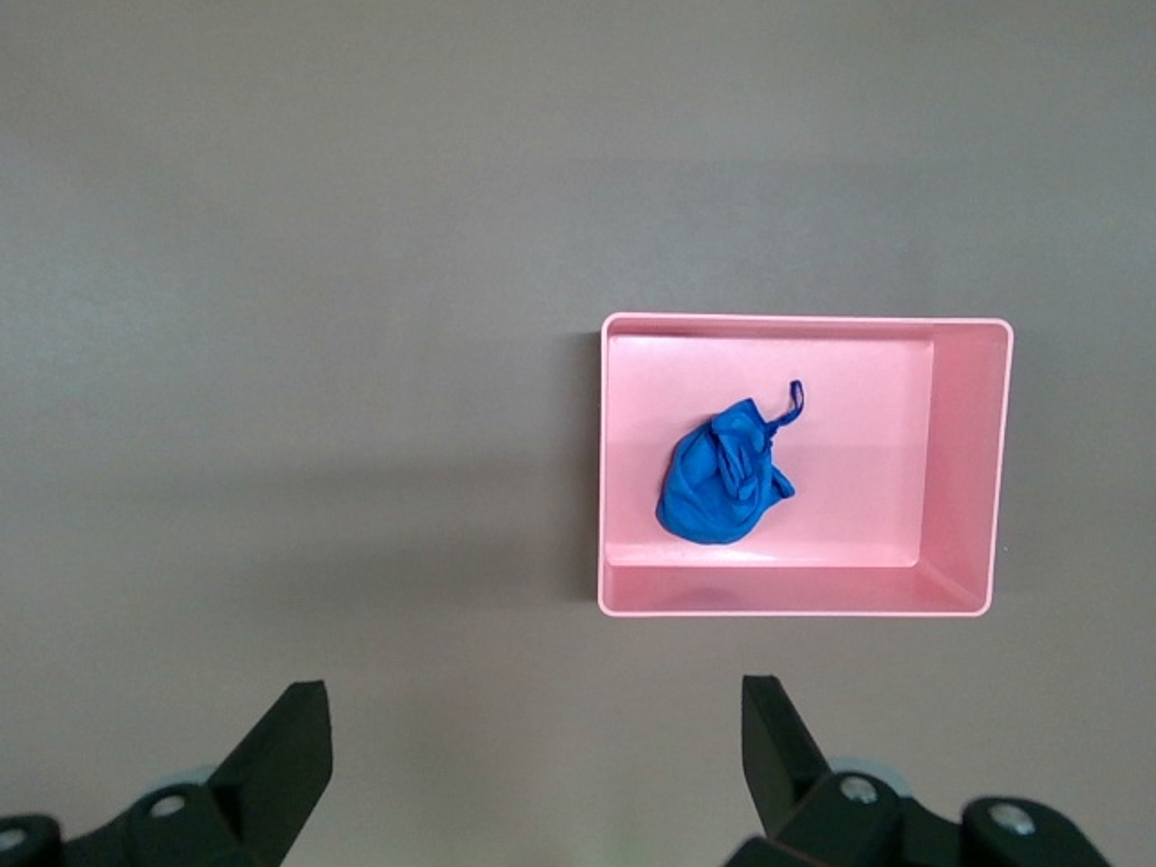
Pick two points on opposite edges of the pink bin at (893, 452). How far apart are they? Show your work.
Actual size ≈ 33.2 cm
Edges: (602, 463), (999, 469)
Size in the image = √((999 − 602)² + (469 − 463)²) = 397 px
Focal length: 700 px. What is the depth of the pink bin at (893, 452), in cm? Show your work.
Depth = focal length × actual size / size in the image = 700 × 33.2 / 397 = 58.5 cm
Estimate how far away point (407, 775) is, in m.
0.682
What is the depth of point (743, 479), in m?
0.618
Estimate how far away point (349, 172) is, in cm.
60.9
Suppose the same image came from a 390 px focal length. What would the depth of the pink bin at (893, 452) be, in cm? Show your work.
Depth = focal length × actual size / size in the image = 390 × 33.2 / 397 = 32.6 cm
